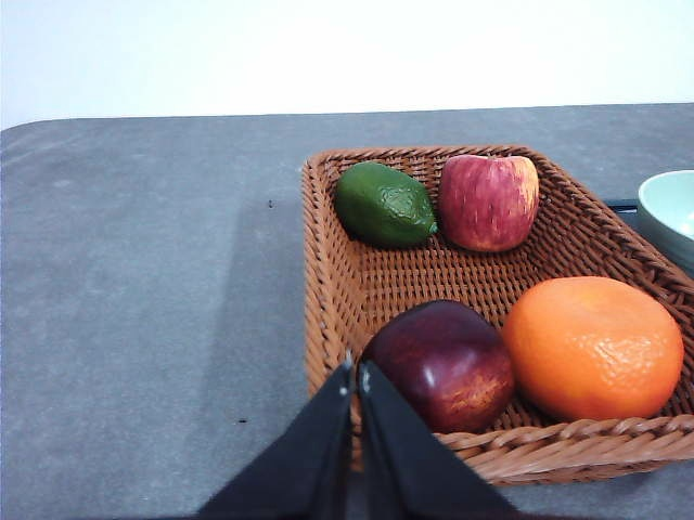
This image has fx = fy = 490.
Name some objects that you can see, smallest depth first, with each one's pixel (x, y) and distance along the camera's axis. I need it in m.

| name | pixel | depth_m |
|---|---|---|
| red apple | [450, 364] | 0.197 |
| orange fruit | [583, 347] | 0.207 |
| brown wicker basket | [354, 288] | 0.312 |
| red apple | [486, 204] | 0.332 |
| green avocado | [378, 204] | 0.347 |
| light green bowl | [666, 199] | 0.372 |

